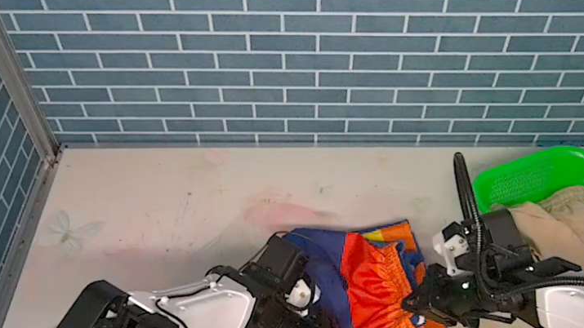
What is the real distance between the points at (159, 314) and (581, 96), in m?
0.994
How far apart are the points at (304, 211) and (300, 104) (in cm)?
22.2
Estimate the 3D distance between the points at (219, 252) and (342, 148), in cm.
35.5
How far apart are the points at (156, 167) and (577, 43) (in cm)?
83.8
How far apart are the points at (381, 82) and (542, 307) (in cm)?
62.5
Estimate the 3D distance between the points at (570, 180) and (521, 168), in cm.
9.4
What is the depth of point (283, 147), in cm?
128.2
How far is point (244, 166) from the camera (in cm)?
122.3
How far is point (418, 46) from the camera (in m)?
1.093
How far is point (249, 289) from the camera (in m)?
0.696
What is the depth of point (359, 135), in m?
1.267
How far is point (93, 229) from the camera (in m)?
1.111
